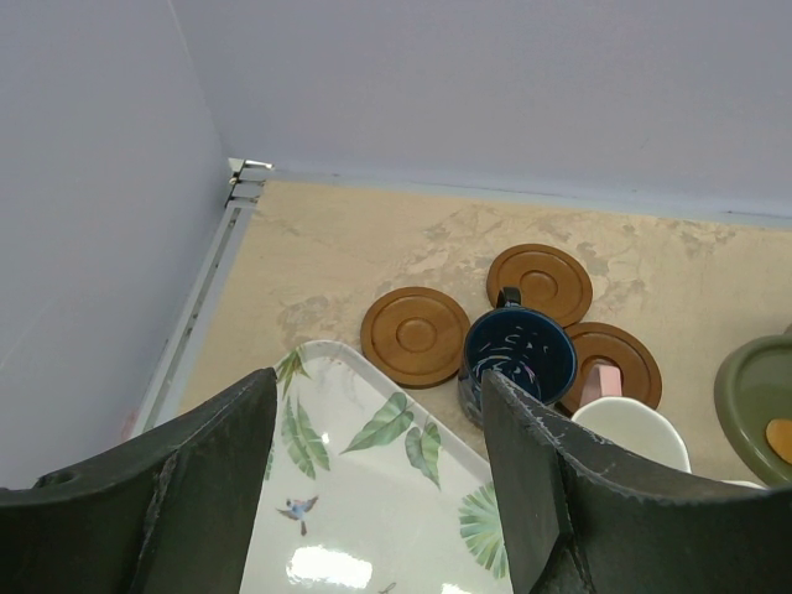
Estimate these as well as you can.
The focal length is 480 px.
the navy cup distance (gripper tips): 29 centimeters
end effector tip to the leaf-patterned tray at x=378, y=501 distance: 28 centimeters
